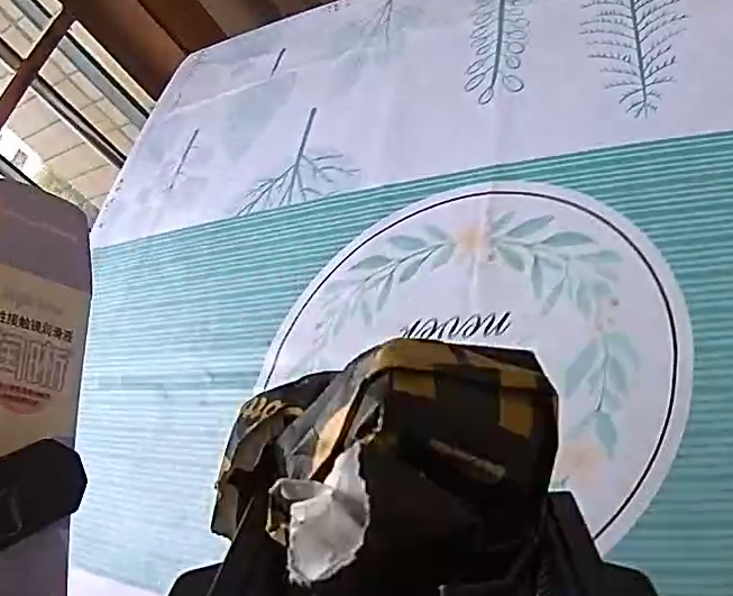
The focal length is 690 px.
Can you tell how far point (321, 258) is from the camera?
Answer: The photo places point (321, 258) at a depth of 0.371 m.
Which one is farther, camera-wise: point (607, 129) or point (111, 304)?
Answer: When point (607, 129) and point (111, 304) are compared by camera distance, the farther is point (111, 304).
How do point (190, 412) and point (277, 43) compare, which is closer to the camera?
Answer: Between point (190, 412) and point (277, 43), the one more in the foreground is point (190, 412).
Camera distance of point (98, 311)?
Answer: Point (98, 311) appears at a camera distance of 0.464 m.
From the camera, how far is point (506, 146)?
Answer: Looking through the camera, point (506, 146) is about 0.345 m away.
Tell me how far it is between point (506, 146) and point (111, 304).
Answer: The distance separating point (506, 146) and point (111, 304) is roughly 0.284 m.
